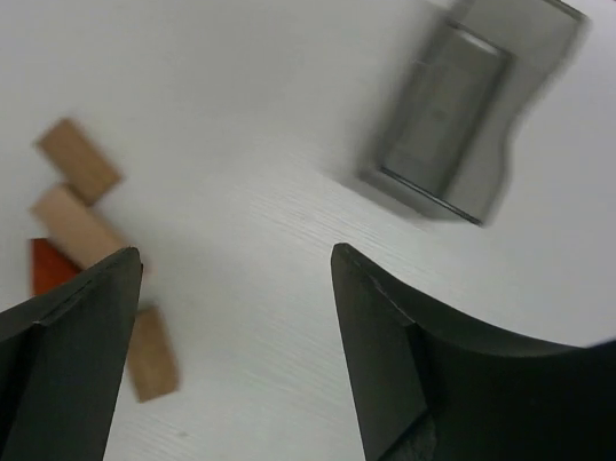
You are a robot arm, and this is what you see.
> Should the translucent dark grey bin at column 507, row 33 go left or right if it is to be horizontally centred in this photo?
Left
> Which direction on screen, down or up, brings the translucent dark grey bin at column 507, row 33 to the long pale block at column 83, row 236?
Down
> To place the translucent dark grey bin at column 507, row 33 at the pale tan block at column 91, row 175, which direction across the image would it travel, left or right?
Left
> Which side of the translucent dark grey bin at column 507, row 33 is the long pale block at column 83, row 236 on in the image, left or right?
Left
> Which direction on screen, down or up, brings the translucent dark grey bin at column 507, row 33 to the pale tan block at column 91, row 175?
Down
